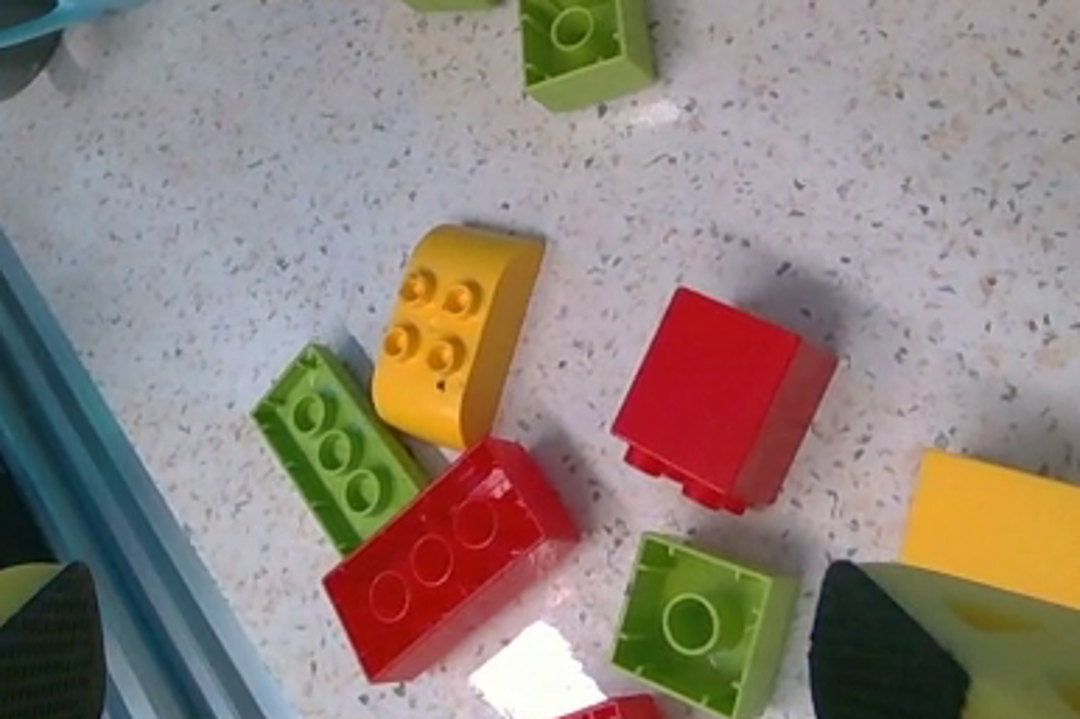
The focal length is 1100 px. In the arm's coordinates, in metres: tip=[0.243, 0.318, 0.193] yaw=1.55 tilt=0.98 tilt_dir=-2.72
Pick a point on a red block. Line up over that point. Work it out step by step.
Red block: at (717, 401)
Spot straight below the gripper: (913, 639)
Error right in the picture ≈ -0.026 m
Error up in the picture ≈ 0.049 m
Picture right, in the arm's axes = (cos(yaw), sin(yaw)) = (cos(1.55), sin(1.55)) = (0.021, 1.000)
Picture up, in the arm's axes = (-sin(yaw), cos(yaw)) = (-1.000, 0.021)
Move = error right × picture right + error up × picture up = -0.026 × (0.021, 1.000) + 0.049 × (-1.000, 0.021) = (-0.050, -0.025) m
Goal = tip + move = (0.243, 0.318) + (-0.050, -0.025) = (0.193, 0.293) m
Distance to move = √((-0.050)² + (-0.025)²) = 0.056 m
Already lined up (within 0.02 m)? 0.056 ≥ 0.02, so no
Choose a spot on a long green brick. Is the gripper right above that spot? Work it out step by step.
Long green brick: at (339, 443)
Spot straight below the gripper: (913, 639)
Error right in the picture ≈ -0.149 m
Error up in the picture ≈ 0.057 m
Picture right, in the arm's axes = (cos(yaw), sin(yaw)) = (cos(1.55), sin(1.55)) = (0.021, 1.000)
Picture up, in the arm's axes = (-sin(yaw), cos(yaw)) = (-1.000, 0.021)
Move = error right × picture right + error up × picture up = -0.149 × (0.021, 1.000) + 0.057 × (-1.000, 0.021) = (-0.060, -0.148) m
Goal = tip + move = (0.243, 0.318) + (-0.060, -0.148) = (0.183, 0.170) m
Distance to move = √((-0.060)² + (-0.148)²) = 0.160 m
Lined up (within 0.02 m)? 0.160 ≥ 0.02, so no
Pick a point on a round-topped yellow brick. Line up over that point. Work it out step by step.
Round-topped yellow brick: at (457, 331)
Spot straight below the gripper: (913, 639)
Error right in the picture ≈ -0.102 m
Error up in the picture ≈ 0.081 m
Picture right, in the arm's axes = (cos(yaw), sin(yaw)) = (cos(1.55), sin(1.55)) = (0.021, 1.000)
Picture up, in the arm's axes = (-sin(yaw), cos(yaw)) = (-1.000, 0.021)
Move = error right × picture right + error up × picture up = -0.102 × (0.021, 1.000) + 0.081 × (-1.000, 0.021) = (-0.083, -0.100) m
Goal = tip + move = (0.243, 0.318) + (-0.083, -0.100) = (0.160, 0.218) m
Distance to move = √((-0.083)² + (-0.100)²) = 0.130 m
Already lined up (within 0.02 m)? 0.130 ≥ 0.02, so no
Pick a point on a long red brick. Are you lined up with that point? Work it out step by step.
Long red brick: at (443, 558)
Spot straight below the gripper: (913, 639)
Error right in the picture ≈ -0.106 m
Error up in the picture ≈ 0.021 m
Picture right, in the arm's axes = (cos(yaw), sin(yaw)) = (cos(1.55), sin(1.55)) = (0.021, 1.000)
Picture up, in the arm's axes = (-sin(yaw), cos(yaw)) = (-1.000, 0.021)
Move = error right × picture right + error up × picture up = -0.106 × (0.021, 1.000) + 0.021 × (-1.000, 0.021) = (-0.023, -0.106) m
Goal = tip + move = (0.243, 0.318) + (-0.023, -0.106) = (0.220, 0.212) m
Distance to move = √((-0.023)² + (-0.106)²) = 0.108 m
Lined up (within 0.02 m)? 0.108 ≥ 0.02, so no
